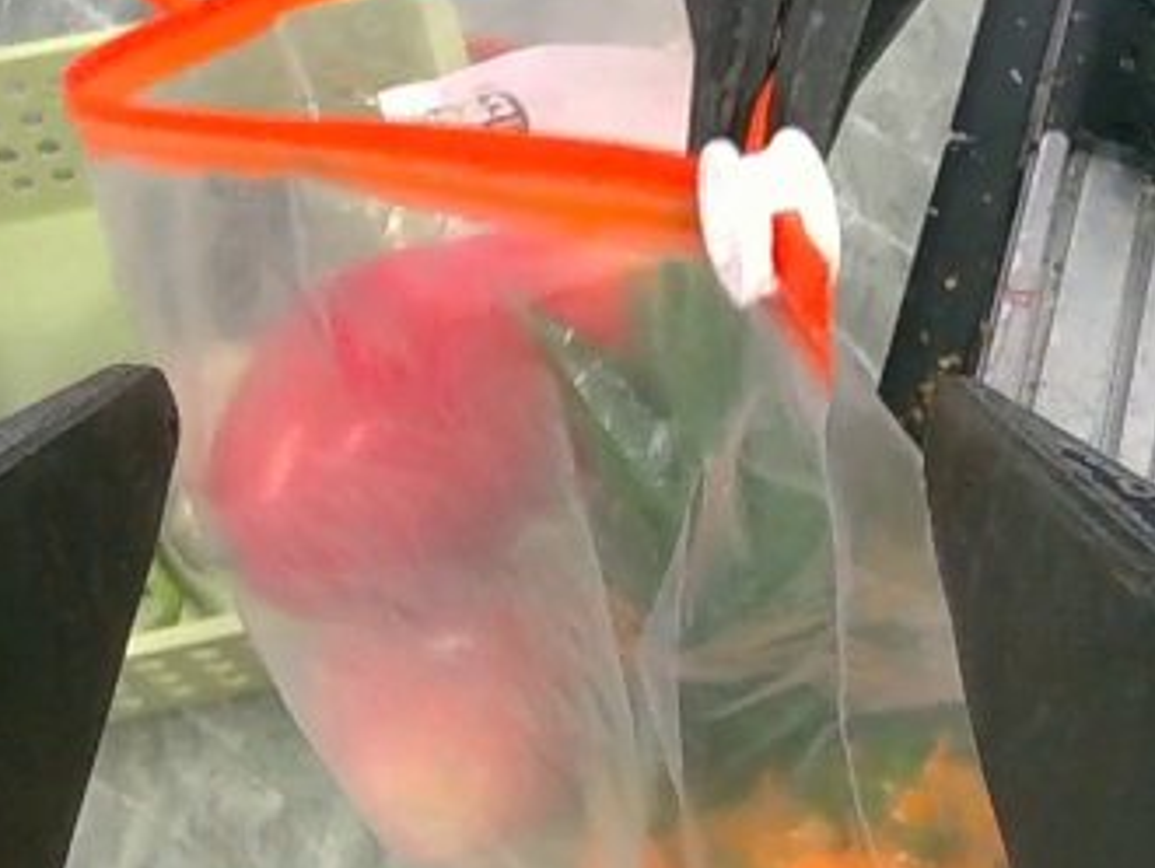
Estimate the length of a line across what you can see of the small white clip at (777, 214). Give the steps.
Real span: about 1.5 cm
Edges: (705, 229), (836, 203)
Span in the image = sqrt((836 - 705)^2 + (229 - 203)^2) = 134 px
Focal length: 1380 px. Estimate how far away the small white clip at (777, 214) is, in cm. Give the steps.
Depth = focal length * real span / span in the image = 1380 * 1.5 / 134 = 15.4 cm
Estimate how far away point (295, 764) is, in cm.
40.2
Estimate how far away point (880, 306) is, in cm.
48.4
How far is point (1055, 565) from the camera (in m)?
0.106
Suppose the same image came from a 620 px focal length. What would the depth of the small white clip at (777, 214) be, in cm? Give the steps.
Depth = focal length * real span / span in the image = 620 * 1.5 / 134 = 6.9 cm
